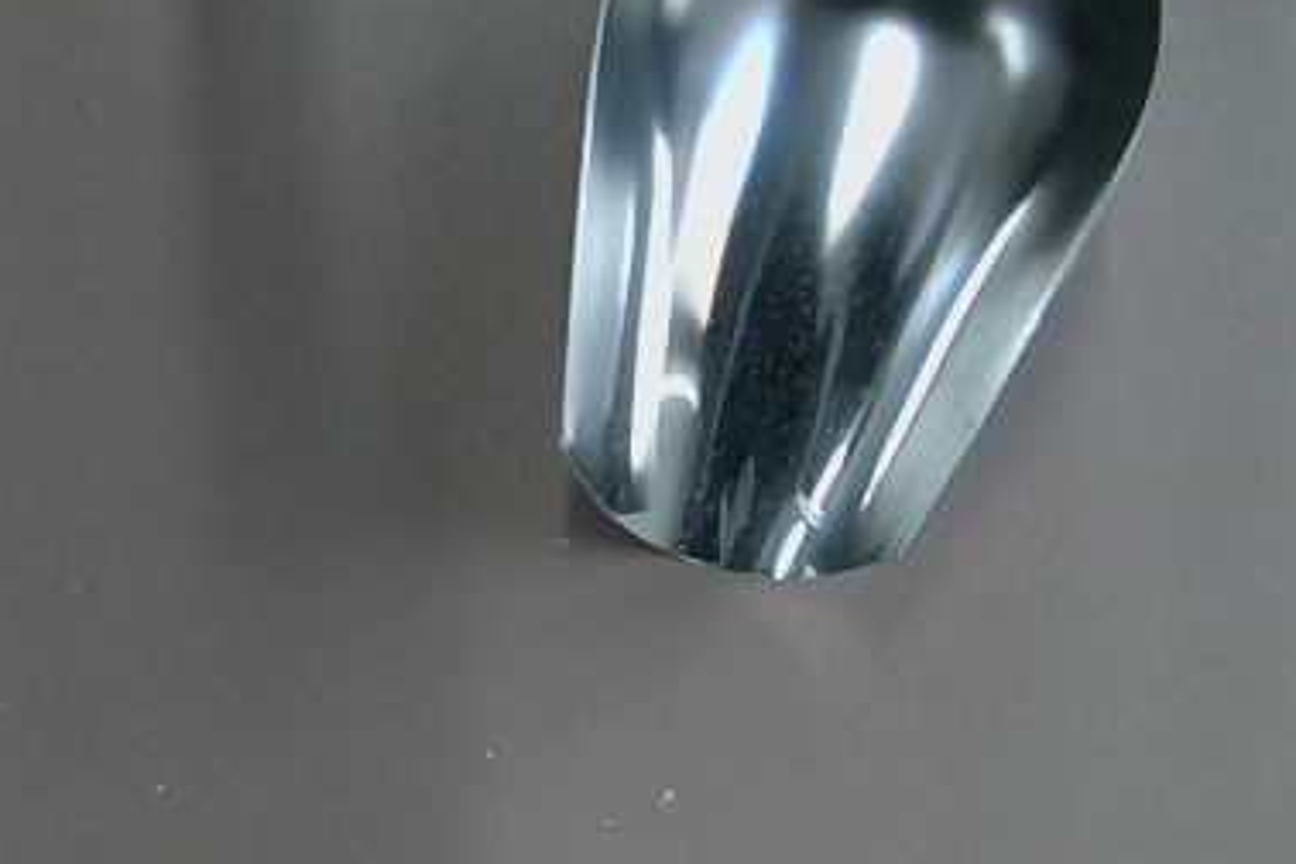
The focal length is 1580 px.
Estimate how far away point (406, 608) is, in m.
0.315
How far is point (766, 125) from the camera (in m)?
0.287
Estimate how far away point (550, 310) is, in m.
0.315
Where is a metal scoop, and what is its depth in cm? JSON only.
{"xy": [869, 190], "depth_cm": 28.8}
